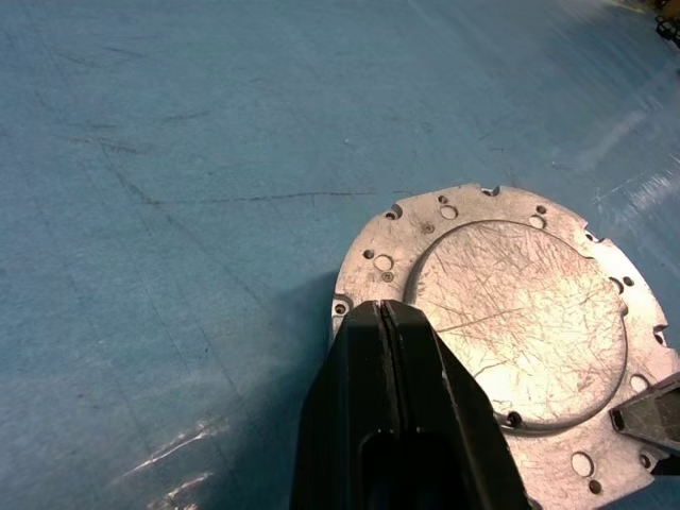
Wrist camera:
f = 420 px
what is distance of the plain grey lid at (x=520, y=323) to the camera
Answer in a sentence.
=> That's 0.111 m.
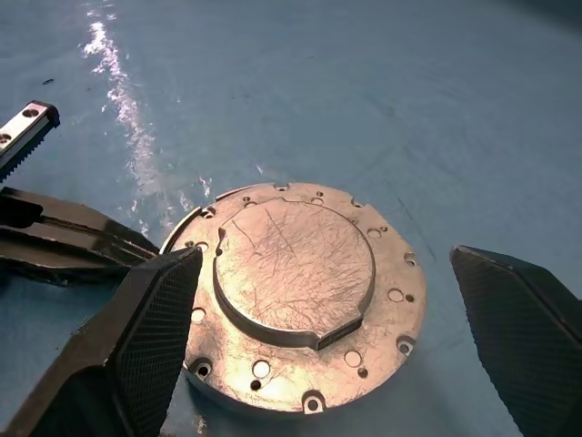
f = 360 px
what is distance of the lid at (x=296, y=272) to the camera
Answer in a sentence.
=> That's 0.113 m.
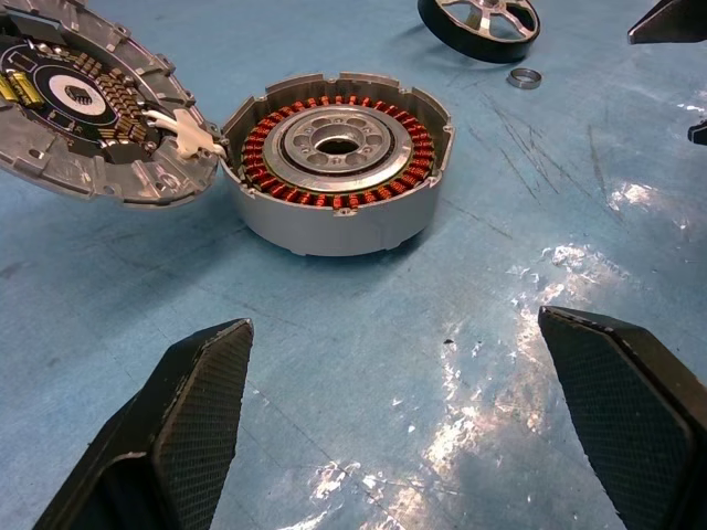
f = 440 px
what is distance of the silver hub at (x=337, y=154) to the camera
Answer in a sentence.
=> That's 0.196 m.
